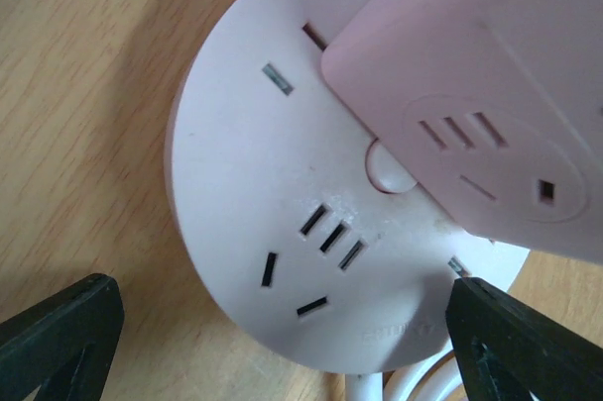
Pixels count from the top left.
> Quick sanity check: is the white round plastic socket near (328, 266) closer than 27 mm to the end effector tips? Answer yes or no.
Yes.
